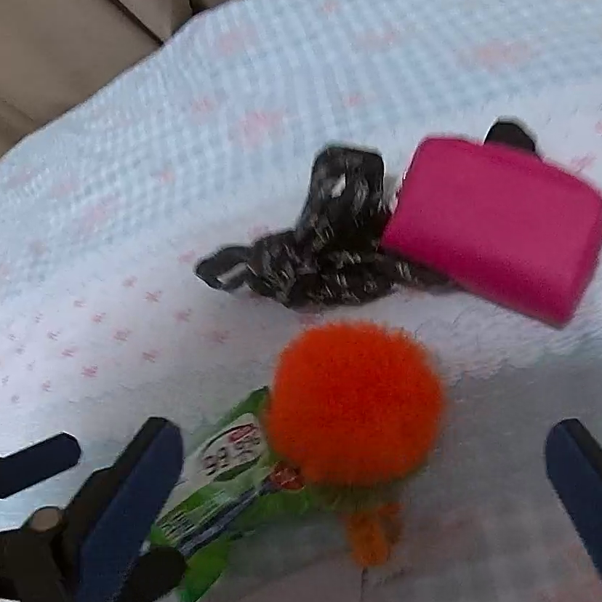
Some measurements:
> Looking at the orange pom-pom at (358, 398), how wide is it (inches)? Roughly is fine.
About 3 inches
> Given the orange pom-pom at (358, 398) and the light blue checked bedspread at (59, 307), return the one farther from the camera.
The light blue checked bedspread
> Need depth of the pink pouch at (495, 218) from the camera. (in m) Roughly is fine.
About 0.18 metres
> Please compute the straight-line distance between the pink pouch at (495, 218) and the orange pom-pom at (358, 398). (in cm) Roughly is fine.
About 9 centimetres
